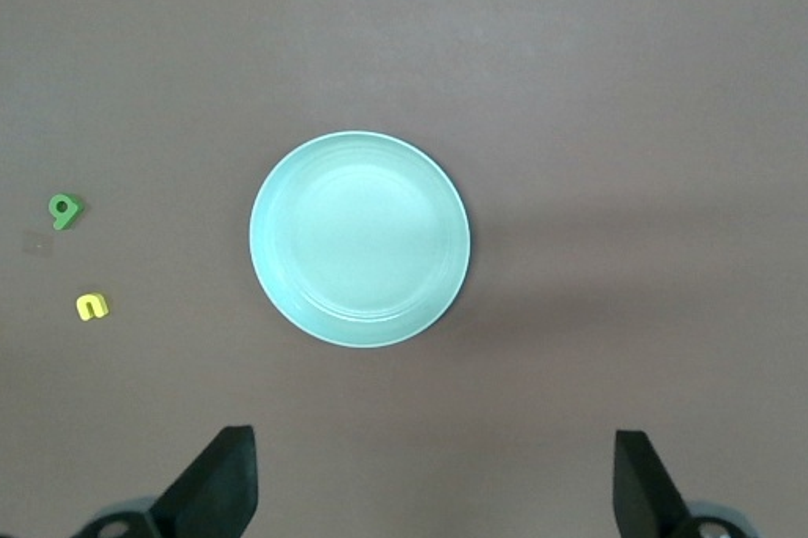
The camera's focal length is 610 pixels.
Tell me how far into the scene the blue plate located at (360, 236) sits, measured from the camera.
I'd say 56.3 cm.
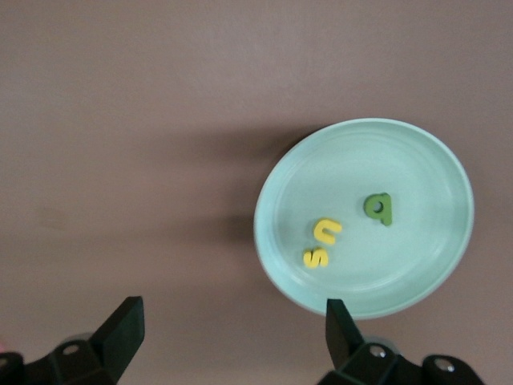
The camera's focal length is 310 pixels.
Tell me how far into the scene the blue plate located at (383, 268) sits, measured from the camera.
I'd say 31.6 cm.
